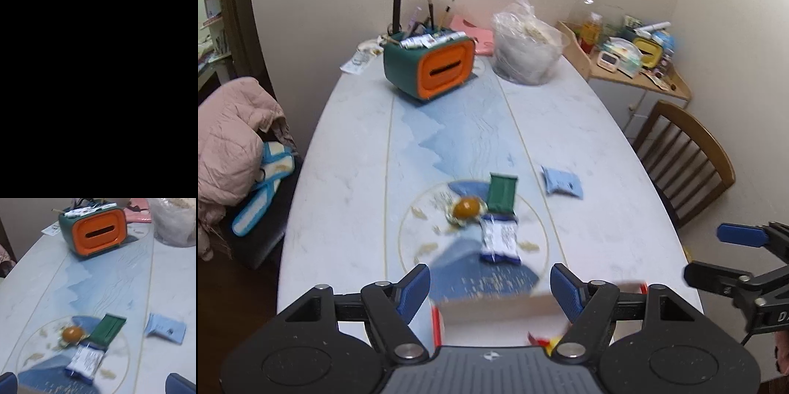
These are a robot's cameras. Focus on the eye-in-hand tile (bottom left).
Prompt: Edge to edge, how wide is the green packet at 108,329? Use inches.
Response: 2.0 in

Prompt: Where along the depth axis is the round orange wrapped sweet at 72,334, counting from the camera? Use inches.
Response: 19.5 in

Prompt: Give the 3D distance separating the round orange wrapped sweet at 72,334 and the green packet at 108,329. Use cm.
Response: 7.9 cm

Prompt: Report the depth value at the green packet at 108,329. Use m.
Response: 0.509 m

